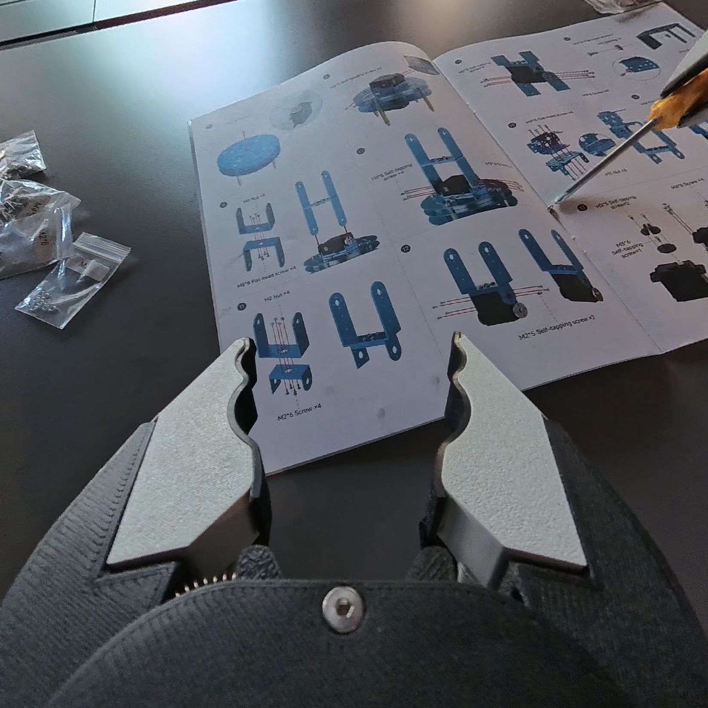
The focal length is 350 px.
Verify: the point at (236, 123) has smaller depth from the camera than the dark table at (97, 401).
No.

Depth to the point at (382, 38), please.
About 31.9cm.

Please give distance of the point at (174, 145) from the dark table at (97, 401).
About 20.3cm.

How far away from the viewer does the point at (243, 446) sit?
About 8.1cm.

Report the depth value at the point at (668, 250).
About 19.1cm.

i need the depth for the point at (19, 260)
About 22.1cm.

